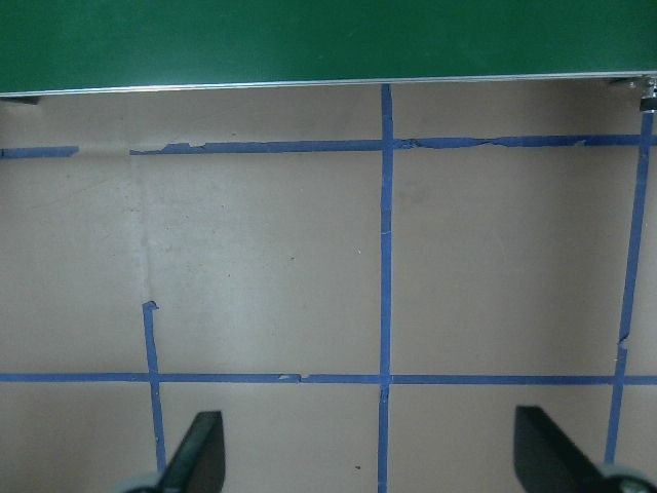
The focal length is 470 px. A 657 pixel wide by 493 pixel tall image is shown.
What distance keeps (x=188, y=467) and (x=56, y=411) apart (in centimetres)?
50.7

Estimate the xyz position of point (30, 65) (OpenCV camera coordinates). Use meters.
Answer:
(-0.247, -0.148, 0.386)

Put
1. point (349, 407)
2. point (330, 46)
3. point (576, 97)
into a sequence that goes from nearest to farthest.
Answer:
point (330, 46) < point (576, 97) < point (349, 407)

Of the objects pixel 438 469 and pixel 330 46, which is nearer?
pixel 330 46

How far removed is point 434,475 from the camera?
51.5 cm

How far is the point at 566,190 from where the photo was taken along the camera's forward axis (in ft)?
1.481

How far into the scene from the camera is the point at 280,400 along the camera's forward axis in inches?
19.95

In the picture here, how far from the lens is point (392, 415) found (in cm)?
50.4

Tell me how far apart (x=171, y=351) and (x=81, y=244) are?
0.470ft

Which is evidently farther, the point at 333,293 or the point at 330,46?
the point at 333,293

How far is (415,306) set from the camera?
1.575 ft

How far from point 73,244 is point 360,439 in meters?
0.363

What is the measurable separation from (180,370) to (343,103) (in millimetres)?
323

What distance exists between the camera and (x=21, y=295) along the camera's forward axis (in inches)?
19.61

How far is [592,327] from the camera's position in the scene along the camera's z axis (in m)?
0.475

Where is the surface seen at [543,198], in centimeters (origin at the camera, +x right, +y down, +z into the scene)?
(20.2, -4.5, 45.4)

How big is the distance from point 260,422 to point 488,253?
0.299 meters

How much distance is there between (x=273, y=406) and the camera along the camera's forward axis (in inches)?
20.01

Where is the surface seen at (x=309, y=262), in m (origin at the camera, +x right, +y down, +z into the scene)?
(-0.023, 0.017, 0.477)

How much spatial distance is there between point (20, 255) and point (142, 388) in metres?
0.188

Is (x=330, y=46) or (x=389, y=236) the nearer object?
(x=330, y=46)

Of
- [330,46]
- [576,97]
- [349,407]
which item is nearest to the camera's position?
[330,46]

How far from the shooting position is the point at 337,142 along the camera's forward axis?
17.85 inches
